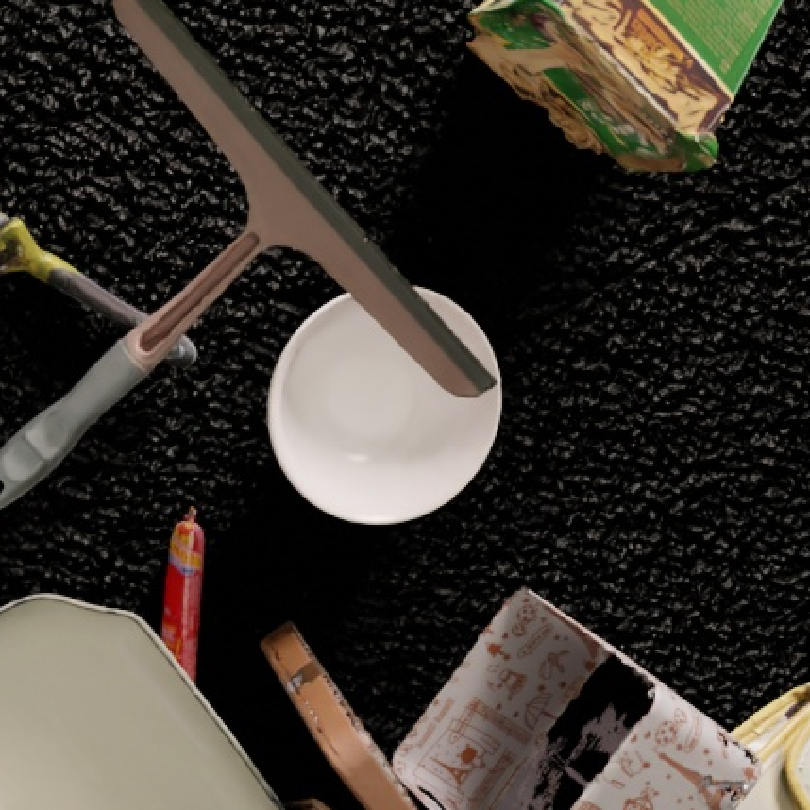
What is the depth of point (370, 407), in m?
0.845
